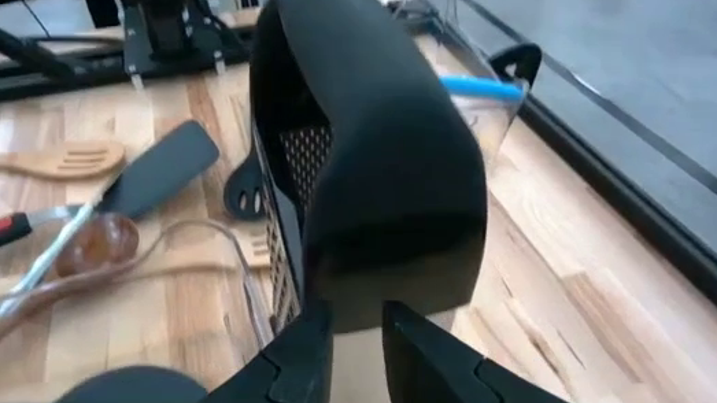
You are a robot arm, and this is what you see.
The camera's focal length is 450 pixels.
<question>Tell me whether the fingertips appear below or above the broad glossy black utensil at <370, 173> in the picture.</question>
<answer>below</answer>
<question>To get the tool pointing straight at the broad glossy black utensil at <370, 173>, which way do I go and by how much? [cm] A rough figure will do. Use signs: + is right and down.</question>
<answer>[0, -3]</answer>
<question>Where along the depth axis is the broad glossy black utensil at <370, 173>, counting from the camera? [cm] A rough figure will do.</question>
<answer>10</answer>
